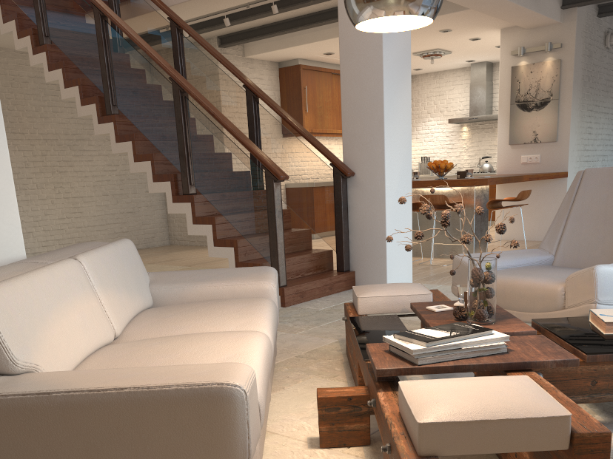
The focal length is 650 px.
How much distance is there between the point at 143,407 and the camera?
1639mm

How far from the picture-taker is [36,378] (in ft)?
6.04

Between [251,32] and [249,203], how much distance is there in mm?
4917

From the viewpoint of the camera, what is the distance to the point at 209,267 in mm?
8000

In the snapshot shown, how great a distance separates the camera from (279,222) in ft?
17.4

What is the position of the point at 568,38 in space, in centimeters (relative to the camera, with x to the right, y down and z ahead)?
(333, -238, 878)

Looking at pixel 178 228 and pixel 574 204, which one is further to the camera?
pixel 178 228

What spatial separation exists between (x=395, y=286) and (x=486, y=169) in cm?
889

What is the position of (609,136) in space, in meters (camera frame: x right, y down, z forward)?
(4.59, -1.38, 10.20)

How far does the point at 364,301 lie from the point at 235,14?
6123 millimetres

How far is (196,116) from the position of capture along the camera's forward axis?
5.78 metres

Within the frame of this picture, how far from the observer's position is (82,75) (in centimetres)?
701

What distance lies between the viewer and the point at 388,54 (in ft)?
18.8

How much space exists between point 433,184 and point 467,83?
5.89 m

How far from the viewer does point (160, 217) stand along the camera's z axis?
36.5 feet

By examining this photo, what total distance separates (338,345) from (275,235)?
153 cm

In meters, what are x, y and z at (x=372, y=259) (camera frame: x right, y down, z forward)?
(0.60, 0.27, 5.90)

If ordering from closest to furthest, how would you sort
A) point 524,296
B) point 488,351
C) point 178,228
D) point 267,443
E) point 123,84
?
point 488,351 < point 267,443 < point 524,296 < point 123,84 < point 178,228

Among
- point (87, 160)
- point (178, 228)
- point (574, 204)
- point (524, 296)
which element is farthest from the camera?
point (178, 228)

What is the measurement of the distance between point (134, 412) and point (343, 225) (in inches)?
175

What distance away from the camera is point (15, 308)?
6.67ft

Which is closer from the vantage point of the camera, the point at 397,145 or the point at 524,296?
the point at 524,296
